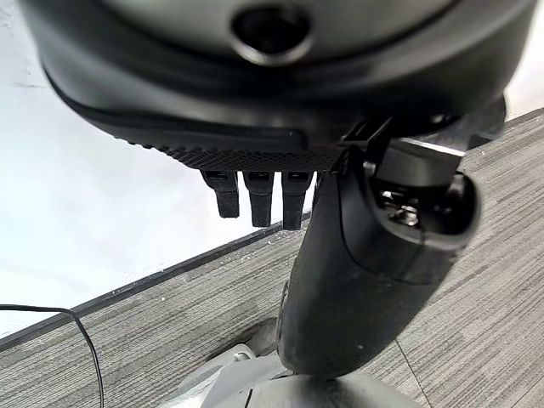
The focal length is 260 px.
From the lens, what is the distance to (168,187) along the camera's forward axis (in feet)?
1.348

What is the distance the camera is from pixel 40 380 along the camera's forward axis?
491 millimetres

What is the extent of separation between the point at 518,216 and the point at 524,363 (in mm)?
446

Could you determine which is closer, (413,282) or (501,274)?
(413,282)

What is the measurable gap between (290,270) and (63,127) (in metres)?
0.497

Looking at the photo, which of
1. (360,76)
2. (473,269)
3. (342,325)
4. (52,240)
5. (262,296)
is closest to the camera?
(360,76)

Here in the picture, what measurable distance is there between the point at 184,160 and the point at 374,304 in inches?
2.76

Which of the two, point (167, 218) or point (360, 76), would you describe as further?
point (167, 218)

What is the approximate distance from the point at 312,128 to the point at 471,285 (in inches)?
35.25

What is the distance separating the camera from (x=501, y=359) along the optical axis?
0.699 metres

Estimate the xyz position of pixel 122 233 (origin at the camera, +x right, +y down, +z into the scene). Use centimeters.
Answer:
(-27.7, 3.3, 44.8)

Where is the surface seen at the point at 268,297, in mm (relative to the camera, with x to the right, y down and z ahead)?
(-36, 197, 609)

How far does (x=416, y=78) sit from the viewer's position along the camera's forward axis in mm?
45

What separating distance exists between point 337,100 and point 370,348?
0.074 metres

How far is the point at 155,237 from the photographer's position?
1.632 feet

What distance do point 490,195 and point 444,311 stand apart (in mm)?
428

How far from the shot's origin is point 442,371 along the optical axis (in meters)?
0.653

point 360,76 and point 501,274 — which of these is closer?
point 360,76

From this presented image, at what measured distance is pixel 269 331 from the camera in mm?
589

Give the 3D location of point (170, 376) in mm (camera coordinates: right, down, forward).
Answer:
(-230, 332, 529)

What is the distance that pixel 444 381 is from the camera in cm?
64.7

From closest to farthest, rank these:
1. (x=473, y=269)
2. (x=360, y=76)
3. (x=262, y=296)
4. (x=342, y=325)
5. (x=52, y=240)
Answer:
(x=360, y=76) → (x=342, y=325) → (x=52, y=240) → (x=262, y=296) → (x=473, y=269)

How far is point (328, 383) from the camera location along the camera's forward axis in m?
0.118
